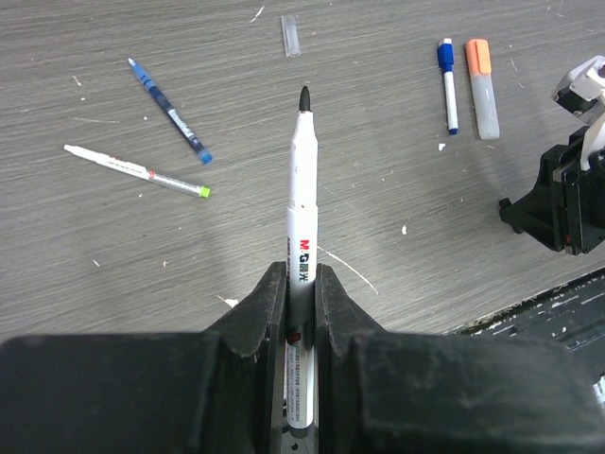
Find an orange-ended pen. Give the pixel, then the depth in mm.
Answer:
[480,76], 416 mm

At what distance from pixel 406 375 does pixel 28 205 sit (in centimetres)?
37.0

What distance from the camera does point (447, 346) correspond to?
34 millimetres

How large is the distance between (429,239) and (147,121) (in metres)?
0.304

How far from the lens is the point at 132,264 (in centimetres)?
32.4

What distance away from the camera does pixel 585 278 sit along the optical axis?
0.438 metres

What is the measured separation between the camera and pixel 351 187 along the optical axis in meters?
0.379

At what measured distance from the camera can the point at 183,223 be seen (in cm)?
33.8

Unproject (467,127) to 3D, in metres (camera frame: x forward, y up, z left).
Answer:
(0.420, 0.116, -0.188)

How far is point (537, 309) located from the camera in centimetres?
41.2

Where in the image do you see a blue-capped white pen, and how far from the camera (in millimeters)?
(447, 85), 413 millimeters

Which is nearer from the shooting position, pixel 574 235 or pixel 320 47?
pixel 574 235

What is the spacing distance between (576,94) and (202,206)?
1.036 feet

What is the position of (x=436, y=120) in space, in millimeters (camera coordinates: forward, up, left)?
(412, 121, -149)

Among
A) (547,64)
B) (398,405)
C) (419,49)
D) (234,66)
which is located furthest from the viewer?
(547,64)

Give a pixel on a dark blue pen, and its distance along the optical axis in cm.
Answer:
(170, 109), 33.9 cm

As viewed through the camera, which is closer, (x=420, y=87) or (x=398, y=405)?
(x=398, y=405)

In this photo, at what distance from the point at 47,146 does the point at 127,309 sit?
0.159m

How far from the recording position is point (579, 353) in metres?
0.415

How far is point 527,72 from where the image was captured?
45.0 cm
